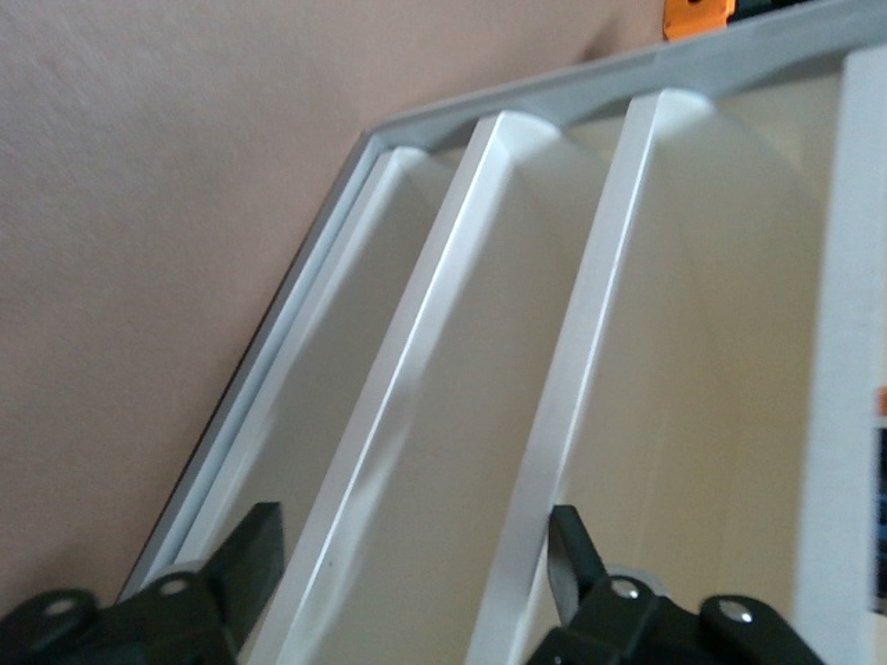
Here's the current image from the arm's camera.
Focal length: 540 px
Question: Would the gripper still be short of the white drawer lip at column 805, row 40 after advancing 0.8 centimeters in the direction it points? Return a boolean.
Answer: True

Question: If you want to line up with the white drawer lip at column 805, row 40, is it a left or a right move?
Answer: Right.

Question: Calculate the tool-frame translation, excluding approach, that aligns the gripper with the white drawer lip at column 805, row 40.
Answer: Right: 12.4 centimeters and up: 15.6 centimeters.

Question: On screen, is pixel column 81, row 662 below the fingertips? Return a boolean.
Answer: True.

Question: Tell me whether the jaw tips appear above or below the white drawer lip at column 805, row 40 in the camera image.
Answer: Below.

